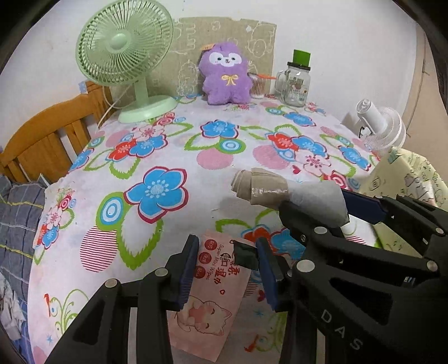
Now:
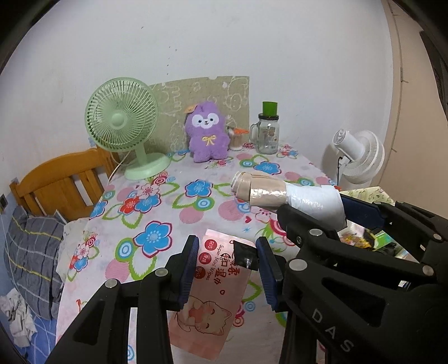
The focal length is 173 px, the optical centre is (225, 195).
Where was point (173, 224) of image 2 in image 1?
[188, 171]
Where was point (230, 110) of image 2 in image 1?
[252, 55]
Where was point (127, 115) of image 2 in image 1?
[131, 36]
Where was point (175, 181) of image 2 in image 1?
[185, 121]
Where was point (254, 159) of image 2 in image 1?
[282, 108]
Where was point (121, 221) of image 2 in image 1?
[109, 170]
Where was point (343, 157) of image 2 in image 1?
[365, 128]
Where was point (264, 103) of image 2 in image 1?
[295, 51]
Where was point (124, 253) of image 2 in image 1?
[110, 217]
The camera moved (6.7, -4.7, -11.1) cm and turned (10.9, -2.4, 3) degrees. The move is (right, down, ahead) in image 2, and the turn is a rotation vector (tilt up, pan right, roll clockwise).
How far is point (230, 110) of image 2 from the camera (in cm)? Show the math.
In image 1: (252, 55)
Lens distortion: too large to triangulate
Depth by eye ≈ 61.3 cm
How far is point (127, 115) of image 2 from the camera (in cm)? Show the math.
In image 1: (131, 36)
Lens distortion: too large to triangulate
Depth by eye ≈ 34.7 cm
